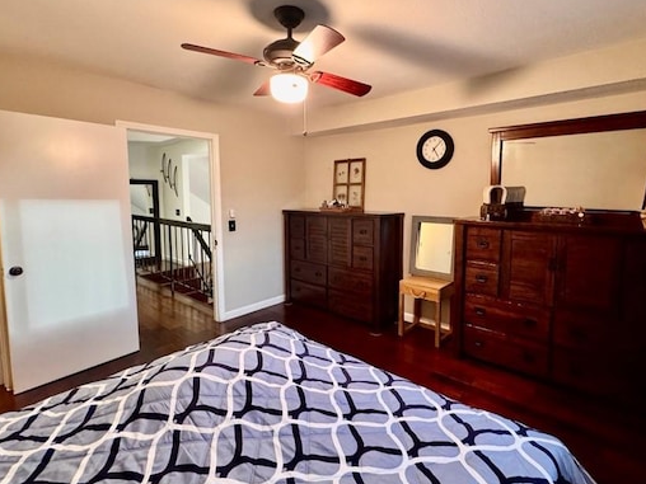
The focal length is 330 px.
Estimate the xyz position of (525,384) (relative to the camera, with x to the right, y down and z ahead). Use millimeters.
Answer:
(1537, 1064, 2463)

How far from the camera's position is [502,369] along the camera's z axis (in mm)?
2659

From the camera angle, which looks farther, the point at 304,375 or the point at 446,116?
the point at 446,116

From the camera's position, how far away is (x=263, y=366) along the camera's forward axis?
1.56 metres

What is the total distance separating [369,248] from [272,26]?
2187mm

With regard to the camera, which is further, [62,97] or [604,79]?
[62,97]

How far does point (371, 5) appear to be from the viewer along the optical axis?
1684mm

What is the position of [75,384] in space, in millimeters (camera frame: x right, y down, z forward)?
(-1834, 1051, 2783)

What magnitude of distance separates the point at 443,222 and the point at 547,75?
5.08 feet

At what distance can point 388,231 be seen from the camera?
3501mm

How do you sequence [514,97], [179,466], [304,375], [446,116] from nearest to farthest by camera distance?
[179,466]
[304,375]
[514,97]
[446,116]

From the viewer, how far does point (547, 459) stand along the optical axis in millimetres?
1073

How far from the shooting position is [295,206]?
457 centimetres

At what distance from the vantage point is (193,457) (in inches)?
44.8

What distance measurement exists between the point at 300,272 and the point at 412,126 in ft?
7.21

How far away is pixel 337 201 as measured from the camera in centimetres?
411

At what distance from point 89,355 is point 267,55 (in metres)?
2.76

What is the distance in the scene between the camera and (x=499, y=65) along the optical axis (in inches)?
93.7

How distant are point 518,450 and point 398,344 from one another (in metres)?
2.14

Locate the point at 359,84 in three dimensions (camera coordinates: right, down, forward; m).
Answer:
(0.23, -0.99, 2.01)

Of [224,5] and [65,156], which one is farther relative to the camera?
[65,156]

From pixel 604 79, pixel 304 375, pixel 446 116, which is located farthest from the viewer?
pixel 446 116

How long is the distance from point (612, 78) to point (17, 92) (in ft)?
13.7
